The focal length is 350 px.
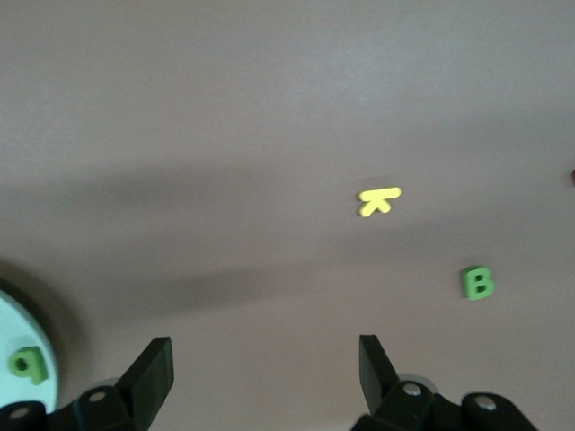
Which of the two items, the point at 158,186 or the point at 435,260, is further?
the point at 435,260

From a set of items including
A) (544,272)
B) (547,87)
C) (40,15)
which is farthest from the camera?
(544,272)

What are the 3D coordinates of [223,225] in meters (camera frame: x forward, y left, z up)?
(0.291, 0.055, -0.007)

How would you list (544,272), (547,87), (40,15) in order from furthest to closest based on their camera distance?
1. (544,272)
2. (547,87)
3. (40,15)

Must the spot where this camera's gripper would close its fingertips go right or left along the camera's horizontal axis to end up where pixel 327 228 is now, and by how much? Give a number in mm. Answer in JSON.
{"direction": "right", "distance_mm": 44}

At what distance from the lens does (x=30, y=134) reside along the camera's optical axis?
0.260 metres

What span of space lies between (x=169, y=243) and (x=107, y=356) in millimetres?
122

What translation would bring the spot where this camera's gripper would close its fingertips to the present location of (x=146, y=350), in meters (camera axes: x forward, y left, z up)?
(-0.030, 0.044, 0.008)

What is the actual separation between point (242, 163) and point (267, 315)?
0.138 meters

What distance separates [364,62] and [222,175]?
14.3 centimetres

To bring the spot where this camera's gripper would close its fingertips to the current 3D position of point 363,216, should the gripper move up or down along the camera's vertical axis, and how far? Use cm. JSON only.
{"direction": "up", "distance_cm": 6.0}

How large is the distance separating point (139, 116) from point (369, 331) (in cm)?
27.4

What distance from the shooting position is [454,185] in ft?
0.991

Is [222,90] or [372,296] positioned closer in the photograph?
[222,90]

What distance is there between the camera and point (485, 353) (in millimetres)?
349

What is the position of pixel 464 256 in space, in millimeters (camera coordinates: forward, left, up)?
(320, -162, -36)

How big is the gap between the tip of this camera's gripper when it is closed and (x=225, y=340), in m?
0.169

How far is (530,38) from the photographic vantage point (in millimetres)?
278

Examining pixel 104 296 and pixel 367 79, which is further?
pixel 104 296

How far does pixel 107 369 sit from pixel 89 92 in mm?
238

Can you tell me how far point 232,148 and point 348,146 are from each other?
0.308 feet

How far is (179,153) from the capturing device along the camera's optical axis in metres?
0.273

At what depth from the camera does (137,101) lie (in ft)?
0.857

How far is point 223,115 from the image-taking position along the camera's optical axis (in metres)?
0.270

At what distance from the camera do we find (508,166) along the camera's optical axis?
303 millimetres

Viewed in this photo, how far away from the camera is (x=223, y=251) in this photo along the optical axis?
0.296 metres

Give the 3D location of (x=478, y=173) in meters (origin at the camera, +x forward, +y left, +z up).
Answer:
(0.302, -0.165, 0.038)
